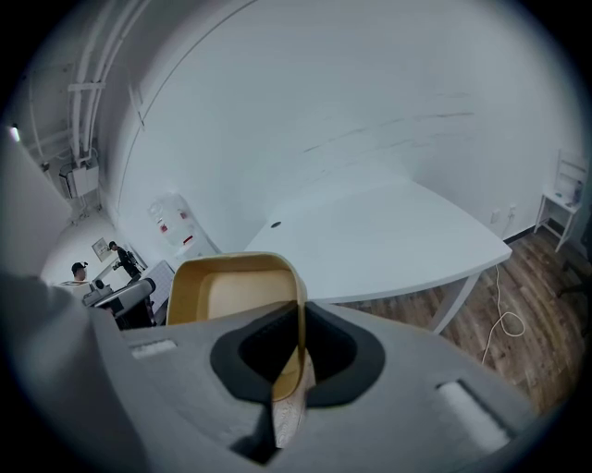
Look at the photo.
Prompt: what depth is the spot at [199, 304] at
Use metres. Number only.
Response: 0.145

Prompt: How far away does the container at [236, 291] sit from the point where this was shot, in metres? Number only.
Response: 0.145

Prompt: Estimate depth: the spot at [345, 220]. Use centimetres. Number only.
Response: 55.8

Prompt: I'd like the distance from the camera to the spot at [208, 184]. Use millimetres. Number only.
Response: 925

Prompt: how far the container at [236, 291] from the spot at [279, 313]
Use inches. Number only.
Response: 3.4

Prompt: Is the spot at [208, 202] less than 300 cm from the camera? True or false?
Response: true

